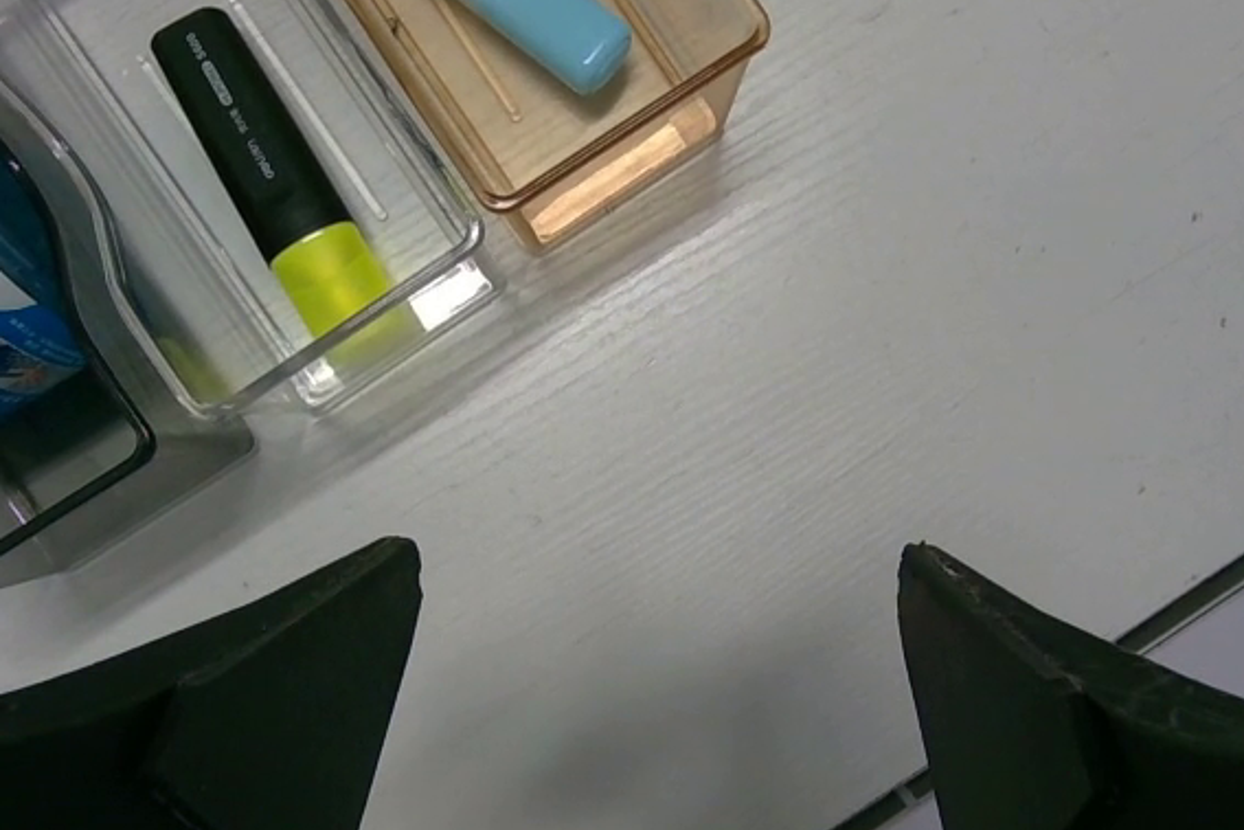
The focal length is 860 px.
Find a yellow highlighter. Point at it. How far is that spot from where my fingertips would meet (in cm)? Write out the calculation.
Where the fingertips would meet: pixel (654, 560), depth ~ 14.9 cm
Yellow highlighter: pixel (314, 247), depth ~ 24.1 cm
Ahead = object depth - fingertip depth = 24.1 - 14.9 = 9.2 cm
Right of the fingertips ~ -9.9 cm
Down from the fingertips ~ -7.8 cm
Distance = sqrt(ahead**2 + right**2 + down**2) = sqrt(9.2**2 + (-9.9)**2 + (-7.8)**2) = 15.6 cm
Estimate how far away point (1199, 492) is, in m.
0.277
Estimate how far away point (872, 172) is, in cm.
26.8
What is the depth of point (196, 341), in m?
0.257
